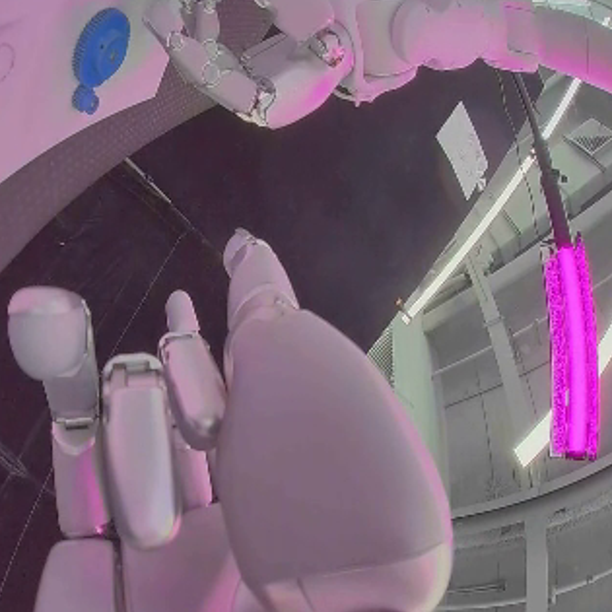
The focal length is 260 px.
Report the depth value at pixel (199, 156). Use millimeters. Around 842 mm.
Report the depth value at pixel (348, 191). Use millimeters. Around 1000 mm.
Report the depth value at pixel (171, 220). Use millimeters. Around 861 mm.
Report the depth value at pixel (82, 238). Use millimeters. Around 598 mm.
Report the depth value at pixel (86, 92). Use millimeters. Around 155 mm.
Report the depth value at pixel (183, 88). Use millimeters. Around 376 mm.
